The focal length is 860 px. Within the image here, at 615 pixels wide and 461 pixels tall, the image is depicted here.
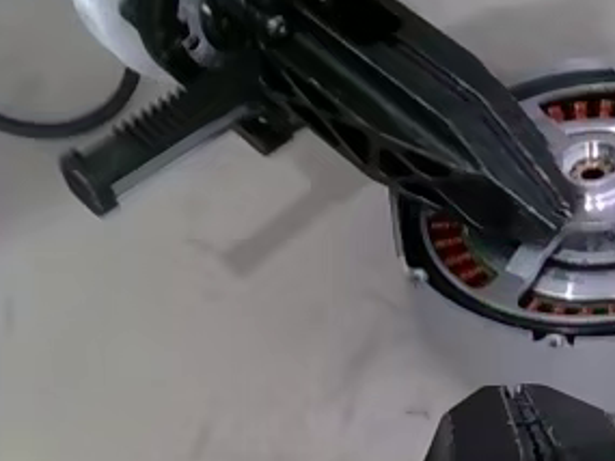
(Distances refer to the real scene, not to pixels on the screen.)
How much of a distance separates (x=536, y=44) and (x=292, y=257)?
0.358 ft

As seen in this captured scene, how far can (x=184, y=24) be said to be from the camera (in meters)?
0.206

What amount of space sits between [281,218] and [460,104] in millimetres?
77

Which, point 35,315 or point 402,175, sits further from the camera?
point 35,315

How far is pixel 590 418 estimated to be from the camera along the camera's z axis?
8.1 cm

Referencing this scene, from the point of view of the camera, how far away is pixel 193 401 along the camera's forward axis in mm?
201

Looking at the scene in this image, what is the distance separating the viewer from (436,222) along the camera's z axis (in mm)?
187

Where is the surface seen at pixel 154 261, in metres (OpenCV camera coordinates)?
(-0.041, 0.009, 0.240)

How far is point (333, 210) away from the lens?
0.777ft

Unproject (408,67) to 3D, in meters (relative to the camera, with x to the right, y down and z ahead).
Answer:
(0.021, -0.034, 0.182)

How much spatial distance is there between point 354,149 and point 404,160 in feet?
0.048

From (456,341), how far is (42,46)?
8.74 inches

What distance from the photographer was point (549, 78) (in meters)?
0.209

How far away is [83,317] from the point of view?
23.2 cm

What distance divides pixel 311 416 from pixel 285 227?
0.064 metres

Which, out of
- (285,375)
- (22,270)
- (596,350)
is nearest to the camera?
(596,350)

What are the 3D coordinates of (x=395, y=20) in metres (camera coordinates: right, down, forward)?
(0.020, -0.045, 0.190)

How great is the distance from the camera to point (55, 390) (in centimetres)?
21.6

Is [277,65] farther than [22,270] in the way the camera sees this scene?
No

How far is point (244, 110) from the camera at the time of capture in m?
0.210

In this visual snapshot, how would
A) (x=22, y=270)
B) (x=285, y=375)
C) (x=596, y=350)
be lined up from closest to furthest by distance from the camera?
(x=596, y=350) < (x=285, y=375) < (x=22, y=270)

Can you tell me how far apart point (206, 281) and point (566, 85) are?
10.4 cm
